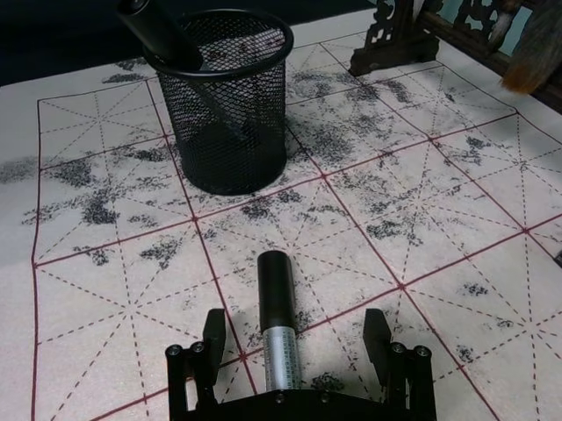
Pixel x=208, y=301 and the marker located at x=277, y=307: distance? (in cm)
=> 4.5 cm.
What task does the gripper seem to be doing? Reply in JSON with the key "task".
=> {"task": "picking up or placing a pen-like object near a mesh holder"}
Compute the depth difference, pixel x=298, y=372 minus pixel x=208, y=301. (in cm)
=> -3.6 cm.
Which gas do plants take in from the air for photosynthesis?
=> Carbon dioxide
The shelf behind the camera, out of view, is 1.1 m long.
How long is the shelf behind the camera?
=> The shelf behind the camera is 1.1 m long.
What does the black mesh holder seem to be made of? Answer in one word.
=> Metal
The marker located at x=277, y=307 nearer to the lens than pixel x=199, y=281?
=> Yes.
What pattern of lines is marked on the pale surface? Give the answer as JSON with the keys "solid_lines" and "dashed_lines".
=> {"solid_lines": "a red grid of squares", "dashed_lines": "lines crossing inside each square"}
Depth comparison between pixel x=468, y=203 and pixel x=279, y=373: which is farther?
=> Pixel x=468, y=203.
